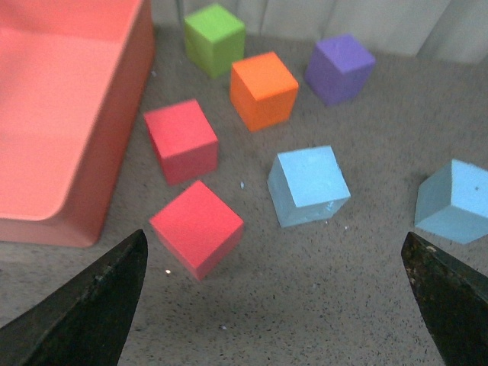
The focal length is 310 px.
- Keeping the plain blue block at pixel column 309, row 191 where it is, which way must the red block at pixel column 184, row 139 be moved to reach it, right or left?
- right
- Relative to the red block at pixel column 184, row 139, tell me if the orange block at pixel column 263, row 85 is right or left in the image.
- right
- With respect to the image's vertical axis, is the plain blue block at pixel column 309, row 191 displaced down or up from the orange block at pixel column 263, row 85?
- down
